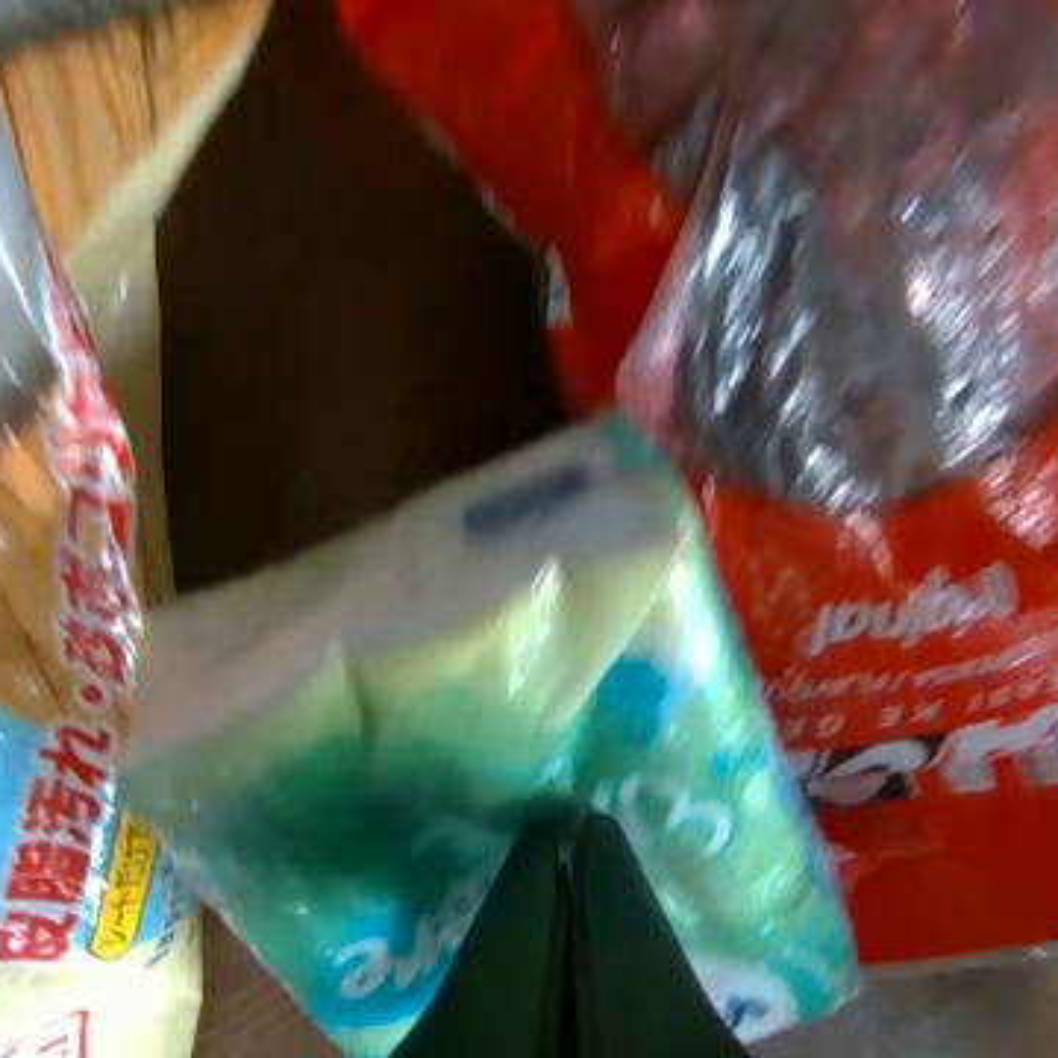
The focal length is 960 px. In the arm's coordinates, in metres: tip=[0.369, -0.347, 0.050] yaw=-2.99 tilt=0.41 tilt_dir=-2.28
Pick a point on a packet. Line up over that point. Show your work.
Packet: pixel (480, 665)
Spot straight below the gripper: (457, 678)
Error right in the image ≈ -0.010 m (measured in the arm's xy plane; from this camera angle, the point appears right of the landing spot)
Error up in the image ≈ 0.025 m
Image right, in the arm's axes = (cos(yaw), sin(yaw)) = (cos(-2.99), sin(-2.99)) = (-0.989, -0.151)
Image up, in the arm's axes = (-sin(yaw), cos(yaw)) = (0.151, -0.989)
Move = error right × image right + error up × image up = -0.010 × (-0.989, -0.151) + 0.025 × (0.151, -0.989) = (0.014, -0.023) m
Goal = tip + move = (0.369, -0.347) + (0.014, -0.023) = (0.383, -0.370) m
Length of the move = √(0.014² + (-0.023)²) = 0.027 m
Lined up before the move (within 0.02 m)? 0.027 ≥ 0.02, so no
